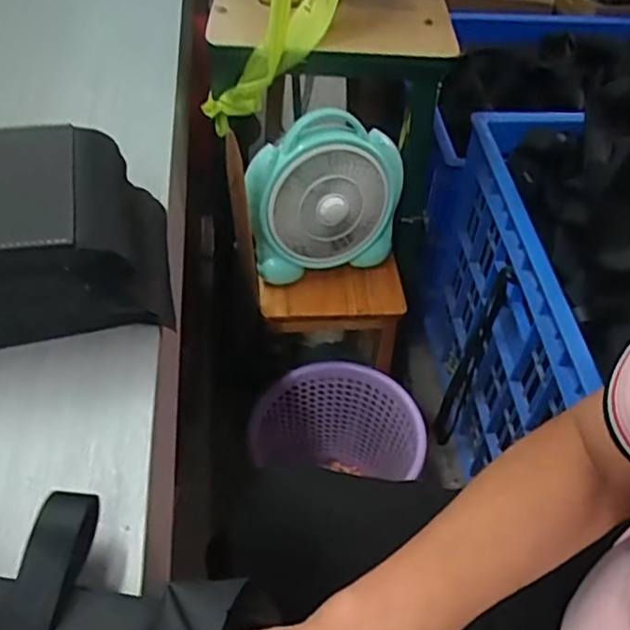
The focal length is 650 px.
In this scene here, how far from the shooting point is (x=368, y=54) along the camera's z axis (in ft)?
2.793

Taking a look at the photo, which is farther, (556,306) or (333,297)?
(333,297)

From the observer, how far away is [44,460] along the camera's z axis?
45.0cm

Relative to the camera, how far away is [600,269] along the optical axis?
2.547 feet

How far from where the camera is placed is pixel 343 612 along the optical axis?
332 millimetres

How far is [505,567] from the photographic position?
0.362 m

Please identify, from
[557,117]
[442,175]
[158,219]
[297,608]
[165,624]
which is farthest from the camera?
[442,175]

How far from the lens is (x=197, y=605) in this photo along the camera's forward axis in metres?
0.326

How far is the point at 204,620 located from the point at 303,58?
2.378 ft

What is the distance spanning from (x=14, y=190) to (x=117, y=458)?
0.259 metres

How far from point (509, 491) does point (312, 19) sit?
27.25 inches

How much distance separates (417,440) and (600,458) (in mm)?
665

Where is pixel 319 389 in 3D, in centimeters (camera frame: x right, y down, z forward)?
(0.8, 12.6, 108.3)

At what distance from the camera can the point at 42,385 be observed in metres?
0.492

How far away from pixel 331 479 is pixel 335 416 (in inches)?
20.24

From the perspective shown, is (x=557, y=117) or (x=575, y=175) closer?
(x=575, y=175)

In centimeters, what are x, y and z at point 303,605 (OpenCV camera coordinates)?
(-1.0, 25.7, 56.0)

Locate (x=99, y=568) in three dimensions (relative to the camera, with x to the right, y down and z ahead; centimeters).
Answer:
(-13.6, 16.1, 40.6)

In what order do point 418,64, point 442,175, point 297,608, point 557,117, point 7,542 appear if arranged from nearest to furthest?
1. point 7,542
2. point 297,608
3. point 418,64
4. point 557,117
5. point 442,175

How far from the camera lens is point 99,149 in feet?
1.823

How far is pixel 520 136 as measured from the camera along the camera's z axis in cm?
103.2

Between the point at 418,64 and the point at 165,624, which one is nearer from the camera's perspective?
the point at 165,624

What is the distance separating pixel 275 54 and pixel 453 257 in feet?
1.690
